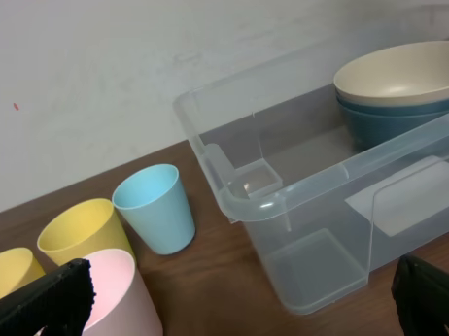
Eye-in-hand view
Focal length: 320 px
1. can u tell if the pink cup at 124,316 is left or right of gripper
Left, that's it.
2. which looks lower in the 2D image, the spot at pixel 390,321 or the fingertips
The spot at pixel 390,321 is lower in the 2D image.
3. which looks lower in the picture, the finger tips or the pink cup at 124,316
In the picture, the pink cup at 124,316 appears lower than the finger tips.
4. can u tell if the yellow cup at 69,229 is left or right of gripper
Left, that's it.
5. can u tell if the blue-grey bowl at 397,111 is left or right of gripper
Right, that's it.
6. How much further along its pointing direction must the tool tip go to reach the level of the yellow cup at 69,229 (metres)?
Around 0.202 m forward.
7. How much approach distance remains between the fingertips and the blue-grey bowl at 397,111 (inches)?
9.6 in or so.
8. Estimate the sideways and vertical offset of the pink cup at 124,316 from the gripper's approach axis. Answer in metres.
Move the gripper 0.077 m left and 0.120 m down.
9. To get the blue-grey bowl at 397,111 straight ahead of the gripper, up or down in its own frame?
Shift down.
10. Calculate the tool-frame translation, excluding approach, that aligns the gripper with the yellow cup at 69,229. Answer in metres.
You'd move 0.181 m left and 0.144 m down.
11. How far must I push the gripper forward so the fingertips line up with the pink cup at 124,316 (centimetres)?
About 7.8 cm, forward only.
